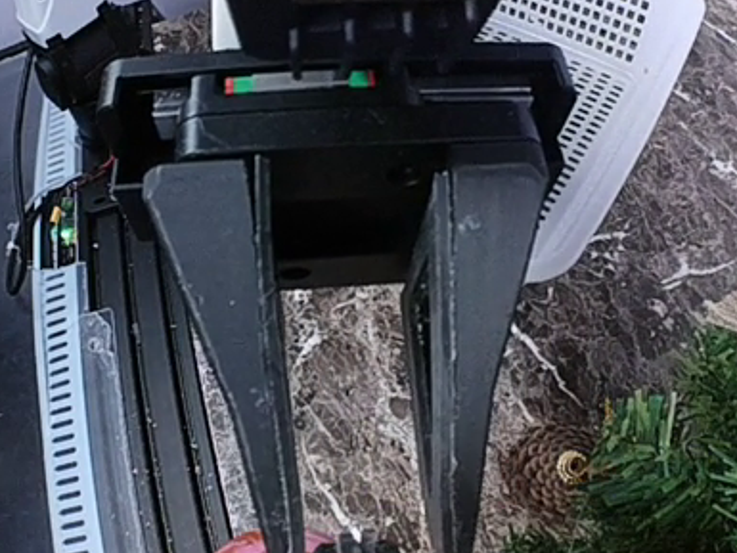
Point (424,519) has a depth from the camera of 38.8 centimeters.
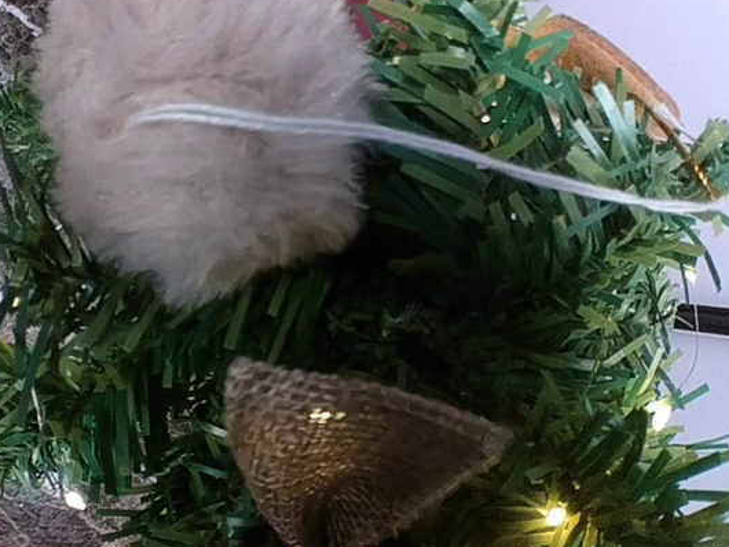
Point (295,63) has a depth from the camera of 5.0 centimeters.
